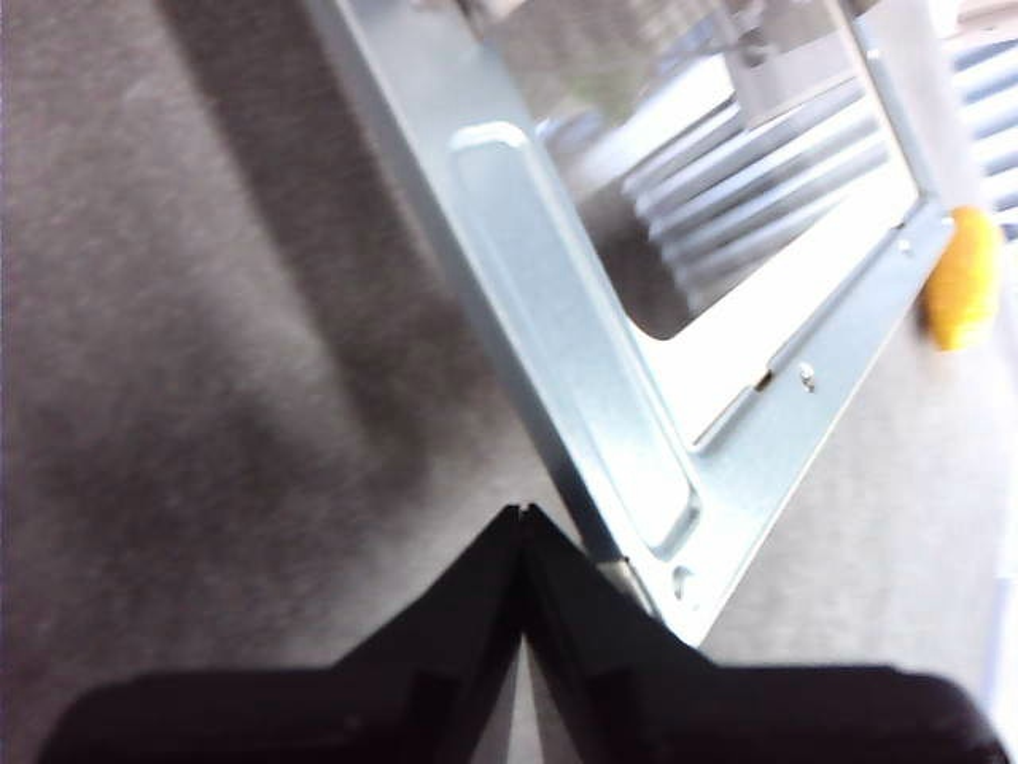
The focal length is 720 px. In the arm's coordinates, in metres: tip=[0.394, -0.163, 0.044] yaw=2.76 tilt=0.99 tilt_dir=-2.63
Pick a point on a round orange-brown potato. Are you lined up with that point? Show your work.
Round orange-brown potato: pixel (966, 279)
Going straight down, the gripper lands at: (527, 556)
Offset right in the picture ≈ 0.387 m
Offset up in the picture ≈ 0.198 m
Picture right, in the arm's axes = (cos(yaw), sin(yaw)) = (cos(2.76), sin(2.76)) = (-0.928, 0.372)
Picture up, in the arm's axes = (-sin(yaw), cos(yaw)) = (-0.372, -0.928)
Move = offset right × picture right + offset up × picture up = 0.387 × (-0.928, 0.372) + 0.198 × (-0.372, -0.928) = (-0.433, -0.040) m
Goal = tip + move = (0.394, -0.163) + (-0.433, -0.040) = (-0.039, -0.203) m
Distance to move = √((-0.433)² + (-0.040)²) = 0.435 m
Lined up (within 0.02 m)? 0.435 ≥ 0.02, so no
